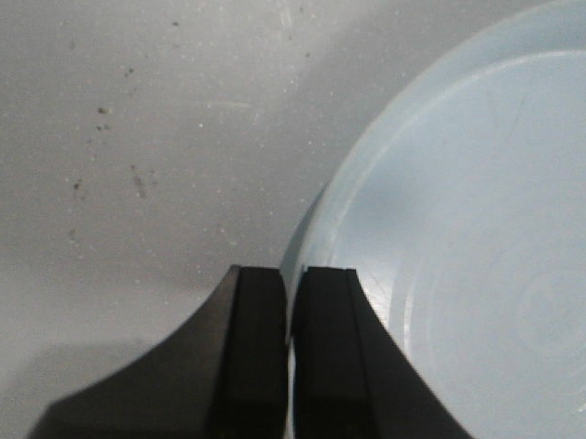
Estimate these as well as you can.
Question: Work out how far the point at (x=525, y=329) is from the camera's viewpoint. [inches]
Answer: 5.8 in

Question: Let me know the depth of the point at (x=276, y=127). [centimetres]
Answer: 12.9 cm

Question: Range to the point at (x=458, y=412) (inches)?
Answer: 5.8 in

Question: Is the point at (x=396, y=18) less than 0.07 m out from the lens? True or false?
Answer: false

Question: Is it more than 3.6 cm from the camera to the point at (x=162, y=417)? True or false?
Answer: true

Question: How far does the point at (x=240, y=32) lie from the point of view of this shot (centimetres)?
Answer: 12.2 cm

